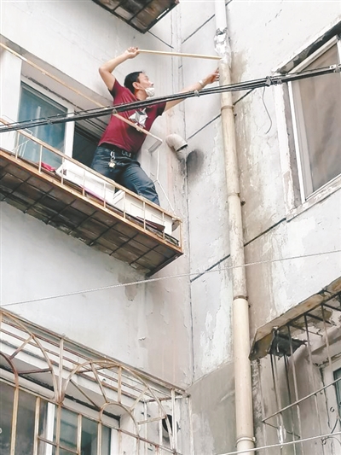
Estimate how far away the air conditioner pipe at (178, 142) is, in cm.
938.3
